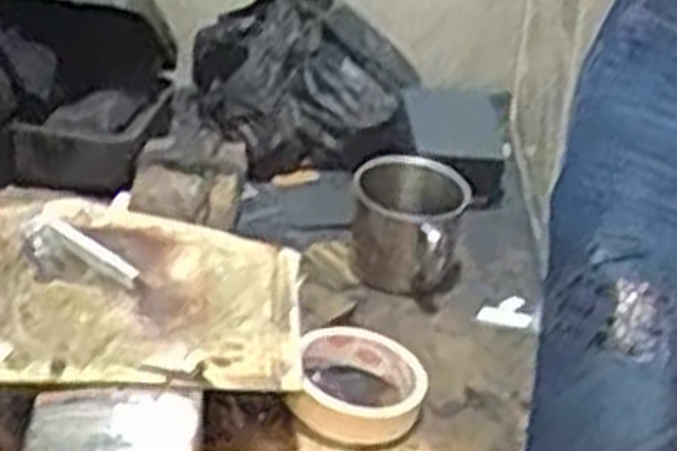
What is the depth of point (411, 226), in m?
0.887
